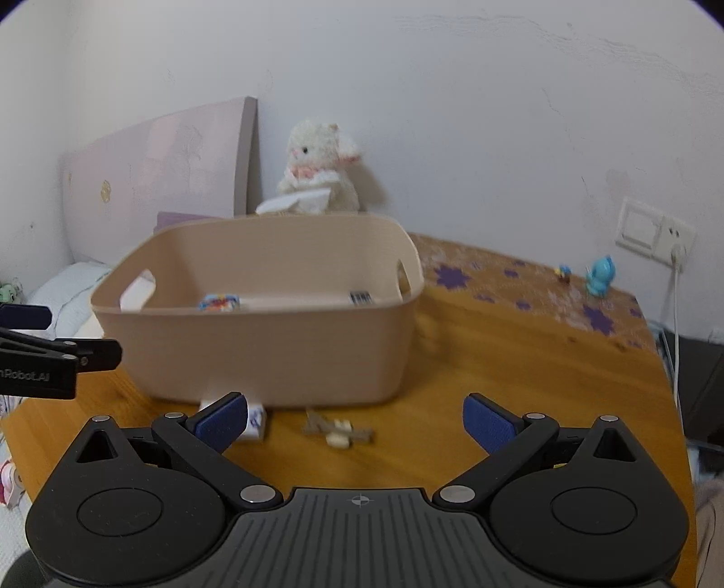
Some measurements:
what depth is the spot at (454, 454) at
roughly 26.3 cm
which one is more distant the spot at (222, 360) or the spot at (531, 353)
the spot at (531, 353)
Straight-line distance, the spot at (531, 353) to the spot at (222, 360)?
roughly 33.7 cm
